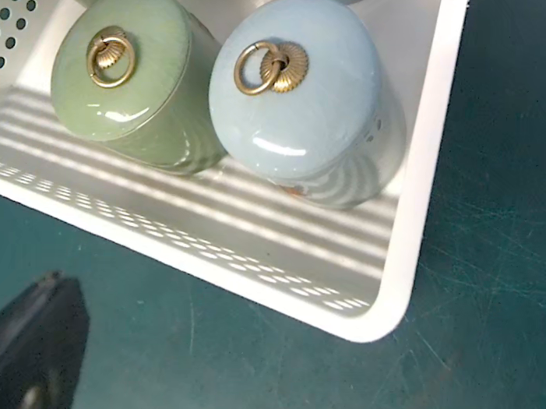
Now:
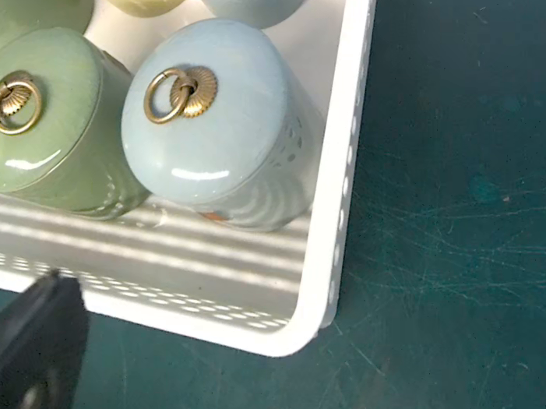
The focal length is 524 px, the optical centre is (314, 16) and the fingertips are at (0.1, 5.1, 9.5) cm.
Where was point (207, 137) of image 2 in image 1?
[296, 114]
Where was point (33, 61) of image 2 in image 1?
[127, 18]
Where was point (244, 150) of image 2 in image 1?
[332, 131]
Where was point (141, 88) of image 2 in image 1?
[231, 57]
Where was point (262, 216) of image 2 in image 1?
[334, 193]
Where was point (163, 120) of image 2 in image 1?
[253, 92]
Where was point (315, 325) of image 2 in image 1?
[397, 318]
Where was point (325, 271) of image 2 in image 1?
[407, 264]
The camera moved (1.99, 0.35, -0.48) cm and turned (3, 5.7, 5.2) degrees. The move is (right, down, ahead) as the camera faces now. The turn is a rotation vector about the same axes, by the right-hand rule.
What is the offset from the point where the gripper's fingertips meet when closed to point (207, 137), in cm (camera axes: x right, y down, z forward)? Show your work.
Same point in image 1: (296, 114)
Lens distortion: small
Corrected for the turn = (296, 114) rotated by (-3, -5.7, -5.2) degrees = (253, 147)
Disparity in x = 253 - 207 = 46 px
Pixels from centre = 253 - 314 = -61 px
Depth = (focal length × move right - pixels from centre × move ahead) / disparity = (524 × 1.99 - (-61) × (-0.48)) / 46 = (1042.76 - 29.28) / 46 = 1013.48 / 46 = 22.0 cm
Right of the camera ≈ -4.5 cm
Down from the camera ≈ 4.7 cm
Offset = (right, down, depth) - fingertips = (-4.5, 4.7, 22.0) - (0.1, 5.1, 9.5) = (-4.6, -0.4, 12.5) cm
Between the fingers? no
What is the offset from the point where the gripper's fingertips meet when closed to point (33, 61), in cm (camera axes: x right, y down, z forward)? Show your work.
Same point in image 1: (127, 18)
Lens distortion: small
Corrected for the turn = (127, 18) rotated by (-3, -5.7, -5.2) degrees = (68, 66)
Disparity in x = 68 - 33 = 35 px
Pixels from centre = 68 - 314 = -246 px
Depth = (focal length × move right - pixels from centre × move ahead) / disparity = (524 × 1.99 - (-246) × (-0.48)) / 35 = (1042.76 - 118.08) / 35 = 924.68 / 35 = 26.4 cm
Right of the camera ≈ -14.3 cm
Down from the camera ≈ 2.1 cm
Offset = (right, down, depth) - fingertips = (-14.3, 2.1, 26.4) - (0.1, 5.1, 9.5) = (-14.4, -3.0, 16.9) cm
Between the fingers? no
